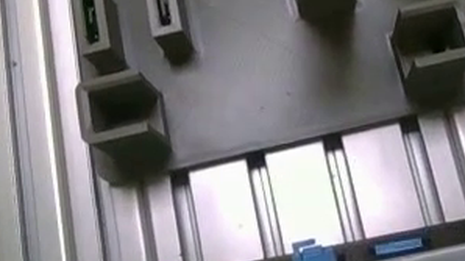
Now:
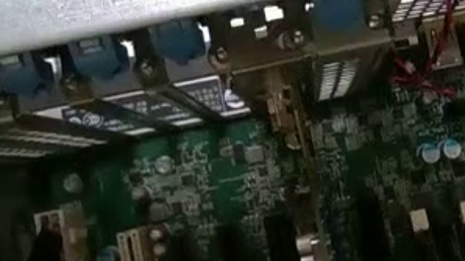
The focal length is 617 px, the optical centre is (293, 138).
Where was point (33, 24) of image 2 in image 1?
out of view
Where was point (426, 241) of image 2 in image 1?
out of view
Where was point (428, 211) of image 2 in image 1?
out of view
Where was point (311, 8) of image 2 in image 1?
out of view
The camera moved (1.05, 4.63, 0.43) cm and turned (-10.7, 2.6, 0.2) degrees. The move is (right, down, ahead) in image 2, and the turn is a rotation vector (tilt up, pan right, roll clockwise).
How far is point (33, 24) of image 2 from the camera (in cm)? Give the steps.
In image 1: out of view, so can't triangulate
Estimated depth ≈ 12.0 cm
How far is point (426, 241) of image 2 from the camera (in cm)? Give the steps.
In image 1: out of view, so can't triangulate
Estimated depth ≈ 26.4 cm
